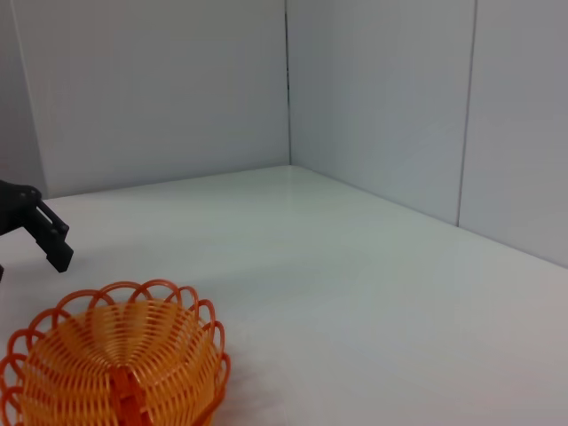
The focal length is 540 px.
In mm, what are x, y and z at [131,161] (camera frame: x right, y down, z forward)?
(-238, -80, 814)

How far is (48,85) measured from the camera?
738 millimetres

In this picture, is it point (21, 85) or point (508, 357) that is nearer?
point (508, 357)

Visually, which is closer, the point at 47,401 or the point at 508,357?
the point at 47,401

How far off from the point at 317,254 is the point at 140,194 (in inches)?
13.44

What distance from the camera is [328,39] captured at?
2.496 feet

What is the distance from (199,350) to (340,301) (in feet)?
0.516

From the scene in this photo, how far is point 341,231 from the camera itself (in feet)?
2.011

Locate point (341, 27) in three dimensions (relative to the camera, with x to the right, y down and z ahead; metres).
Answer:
(0.069, -0.253, 0.731)

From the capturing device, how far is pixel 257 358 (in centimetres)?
37.7

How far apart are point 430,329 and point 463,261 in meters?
0.139

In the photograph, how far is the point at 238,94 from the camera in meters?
0.854

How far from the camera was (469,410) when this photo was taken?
321 millimetres

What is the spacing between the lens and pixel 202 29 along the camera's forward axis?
802mm

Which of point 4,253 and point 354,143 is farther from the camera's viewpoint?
point 354,143

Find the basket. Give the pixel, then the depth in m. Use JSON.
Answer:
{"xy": [115, 364], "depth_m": 0.354}

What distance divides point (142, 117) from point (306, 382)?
56.6cm

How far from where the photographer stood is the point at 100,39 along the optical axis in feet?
2.454
